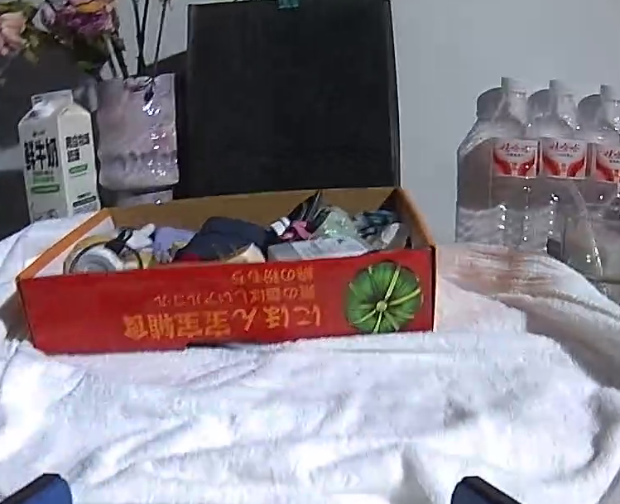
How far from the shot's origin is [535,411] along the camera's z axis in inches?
13.28

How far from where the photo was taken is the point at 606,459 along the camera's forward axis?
0.279 m

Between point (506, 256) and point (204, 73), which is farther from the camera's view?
point (204, 73)

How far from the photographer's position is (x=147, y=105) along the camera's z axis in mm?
734

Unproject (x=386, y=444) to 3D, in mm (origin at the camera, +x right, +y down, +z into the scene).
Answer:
(38, 92, 286)

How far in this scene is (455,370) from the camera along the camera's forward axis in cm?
40.4

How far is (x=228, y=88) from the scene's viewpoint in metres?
0.716

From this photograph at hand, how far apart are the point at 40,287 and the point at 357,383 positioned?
0.252 metres

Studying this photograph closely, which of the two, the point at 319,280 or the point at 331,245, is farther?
the point at 331,245

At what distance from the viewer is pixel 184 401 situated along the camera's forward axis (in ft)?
1.159

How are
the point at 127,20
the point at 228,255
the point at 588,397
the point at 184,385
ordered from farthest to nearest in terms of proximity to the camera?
the point at 127,20
the point at 228,255
the point at 184,385
the point at 588,397

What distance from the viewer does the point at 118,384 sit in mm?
367

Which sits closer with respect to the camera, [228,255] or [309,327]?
[309,327]

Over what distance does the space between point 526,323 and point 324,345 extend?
0.501ft

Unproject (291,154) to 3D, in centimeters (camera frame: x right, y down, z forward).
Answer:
(-2.0, -11.4, 71.2)

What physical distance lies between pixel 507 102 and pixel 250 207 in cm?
34.6

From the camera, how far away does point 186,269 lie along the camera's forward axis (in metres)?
0.435

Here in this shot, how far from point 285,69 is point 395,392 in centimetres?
44.8

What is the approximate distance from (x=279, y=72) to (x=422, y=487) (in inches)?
21.58

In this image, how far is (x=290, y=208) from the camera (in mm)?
646

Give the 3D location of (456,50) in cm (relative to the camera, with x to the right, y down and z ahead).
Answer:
(18.4, -25.6, 73.2)

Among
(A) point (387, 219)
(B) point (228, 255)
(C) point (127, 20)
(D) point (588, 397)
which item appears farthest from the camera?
(C) point (127, 20)

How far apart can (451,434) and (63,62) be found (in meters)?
0.828
